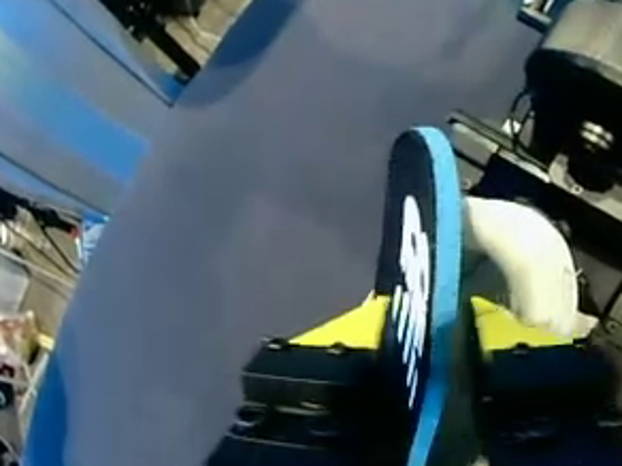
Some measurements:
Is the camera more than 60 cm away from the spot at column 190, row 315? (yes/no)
No.
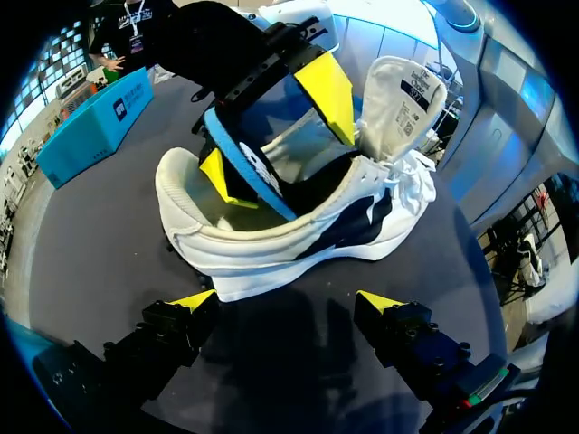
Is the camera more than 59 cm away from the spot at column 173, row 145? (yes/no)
No.
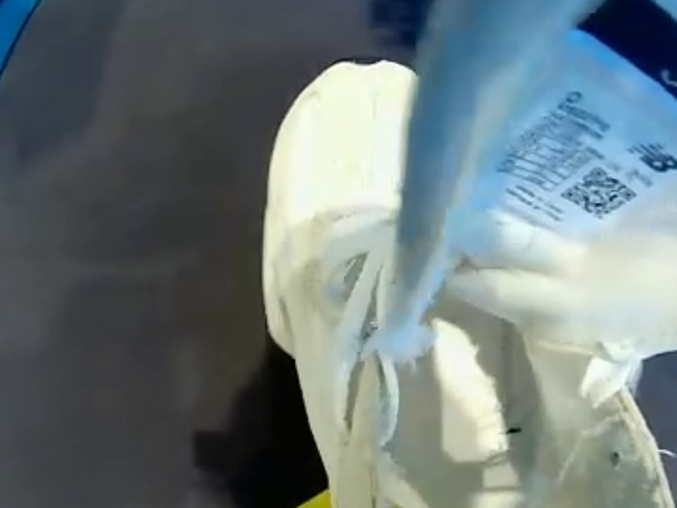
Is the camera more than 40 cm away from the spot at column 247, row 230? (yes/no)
No.
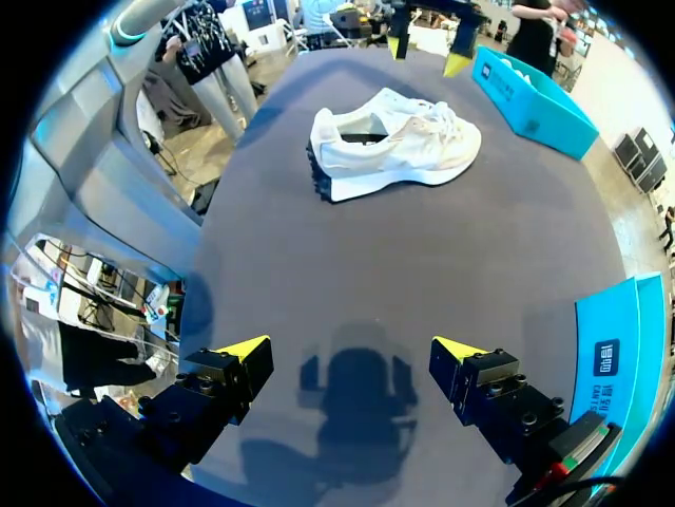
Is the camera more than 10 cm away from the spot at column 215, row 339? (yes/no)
Yes.
